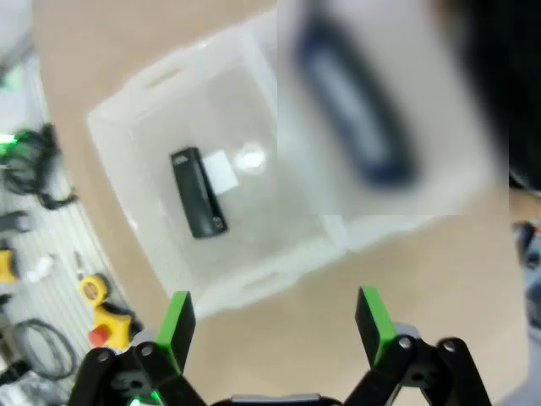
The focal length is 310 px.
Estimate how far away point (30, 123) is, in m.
0.53
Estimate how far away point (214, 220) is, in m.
0.37
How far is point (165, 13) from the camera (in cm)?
37.0
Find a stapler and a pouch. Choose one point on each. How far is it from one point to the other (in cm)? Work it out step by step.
Stapler: at (199, 203), depth ≈ 35.8 cm
Pouch: at (358, 109), depth ≈ 37.4 cm
Gap in the image plane ≈ 23.4 cm
Depth gap = 37.4 - 35.8 = 1.6 cm
Straight-line distance = √(gap in the image plane² + depth gap²) = √(23.4² + 1.6²) = 23.5 cm
